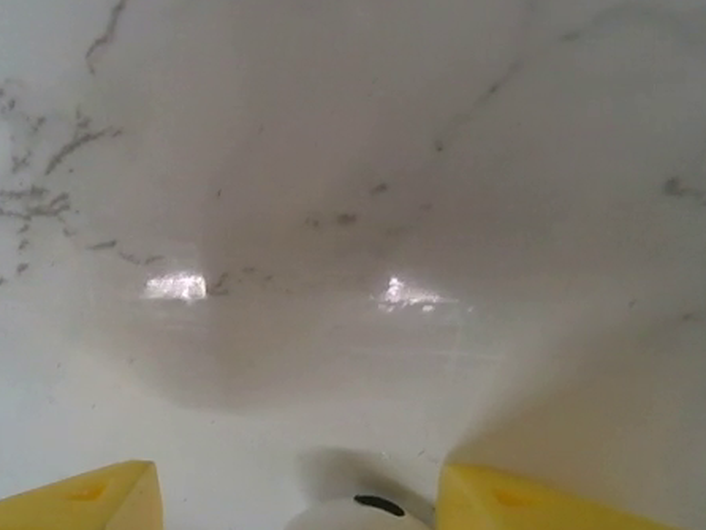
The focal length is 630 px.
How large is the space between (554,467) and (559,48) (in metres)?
0.056

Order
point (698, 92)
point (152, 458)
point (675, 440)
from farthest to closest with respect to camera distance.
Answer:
1. point (152, 458)
2. point (675, 440)
3. point (698, 92)

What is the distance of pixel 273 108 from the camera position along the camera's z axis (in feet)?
0.227

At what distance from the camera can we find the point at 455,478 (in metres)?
0.086

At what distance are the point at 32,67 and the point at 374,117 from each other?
0.142ft

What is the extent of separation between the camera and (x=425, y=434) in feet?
0.293

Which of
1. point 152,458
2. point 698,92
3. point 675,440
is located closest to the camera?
point 698,92

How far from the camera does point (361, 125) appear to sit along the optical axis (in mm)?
68

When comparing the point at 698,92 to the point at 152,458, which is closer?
the point at 698,92

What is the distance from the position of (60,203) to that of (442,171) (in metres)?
0.052

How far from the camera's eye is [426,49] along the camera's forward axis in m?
0.062

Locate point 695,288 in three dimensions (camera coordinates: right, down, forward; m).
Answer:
(0.036, 0.002, 0.069)

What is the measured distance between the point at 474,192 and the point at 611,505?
5.0 centimetres

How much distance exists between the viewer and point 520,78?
0.062 metres

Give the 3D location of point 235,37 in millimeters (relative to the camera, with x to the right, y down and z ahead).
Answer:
(-13, -25, 66)

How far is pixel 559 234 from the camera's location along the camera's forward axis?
0.069 m

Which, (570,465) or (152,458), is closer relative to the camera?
(570,465)

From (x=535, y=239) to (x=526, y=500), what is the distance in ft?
0.109

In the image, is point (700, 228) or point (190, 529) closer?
point (700, 228)

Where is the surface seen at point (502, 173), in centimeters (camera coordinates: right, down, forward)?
(1.6, -1.0, 6.7)

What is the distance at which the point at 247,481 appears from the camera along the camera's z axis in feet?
0.346

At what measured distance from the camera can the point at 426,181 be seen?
0.228 ft
